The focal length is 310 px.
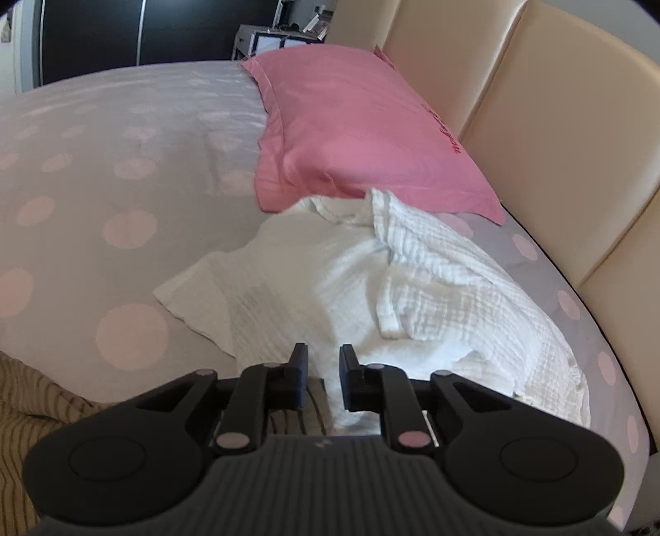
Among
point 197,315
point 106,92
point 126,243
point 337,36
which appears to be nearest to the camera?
point 197,315

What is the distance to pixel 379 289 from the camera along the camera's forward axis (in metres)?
0.202

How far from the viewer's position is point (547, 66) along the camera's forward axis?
41.0 cm

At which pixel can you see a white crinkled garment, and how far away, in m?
(433, 288), 0.197 m

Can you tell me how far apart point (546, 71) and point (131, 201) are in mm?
828

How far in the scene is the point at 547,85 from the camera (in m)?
0.433

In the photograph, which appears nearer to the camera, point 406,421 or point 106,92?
point 406,421

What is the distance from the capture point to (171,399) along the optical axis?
0.238ft

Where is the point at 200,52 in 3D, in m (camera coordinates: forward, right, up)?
(1.499, -0.841, 1.518)

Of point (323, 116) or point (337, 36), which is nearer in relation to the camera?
point (323, 116)

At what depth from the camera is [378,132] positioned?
0.462m

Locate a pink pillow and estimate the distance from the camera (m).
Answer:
[354,132], 0.452 m

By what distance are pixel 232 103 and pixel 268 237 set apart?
22.49 inches

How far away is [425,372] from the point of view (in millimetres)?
153

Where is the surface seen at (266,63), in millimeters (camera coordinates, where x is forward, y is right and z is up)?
(717, -174, 630)

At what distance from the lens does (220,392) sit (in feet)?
0.269

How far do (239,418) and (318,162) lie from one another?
16.73 inches

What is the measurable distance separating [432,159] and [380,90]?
21.2 centimetres

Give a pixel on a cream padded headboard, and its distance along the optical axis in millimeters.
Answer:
(536, 102), 475 millimeters

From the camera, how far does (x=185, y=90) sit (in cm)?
66.5
